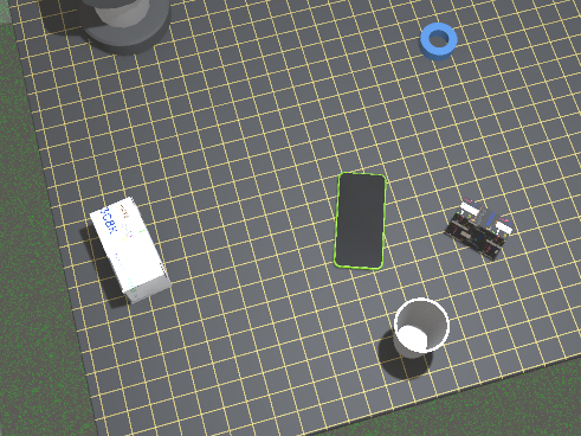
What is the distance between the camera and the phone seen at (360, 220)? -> 1.24 meters
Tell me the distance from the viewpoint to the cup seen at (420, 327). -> 1.19 meters
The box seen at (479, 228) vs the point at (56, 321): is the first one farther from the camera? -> nope
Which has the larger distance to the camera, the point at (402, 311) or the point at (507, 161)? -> the point at (507, 161)
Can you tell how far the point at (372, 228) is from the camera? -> 1.24 meters
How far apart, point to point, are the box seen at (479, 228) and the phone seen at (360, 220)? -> 0.18 meters
